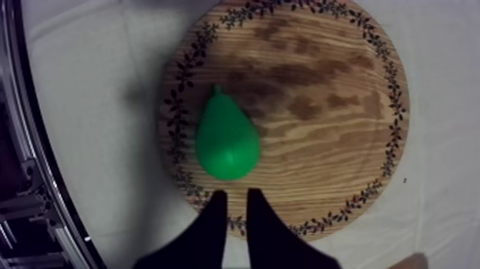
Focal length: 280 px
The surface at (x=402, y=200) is 0.0cm above the table.
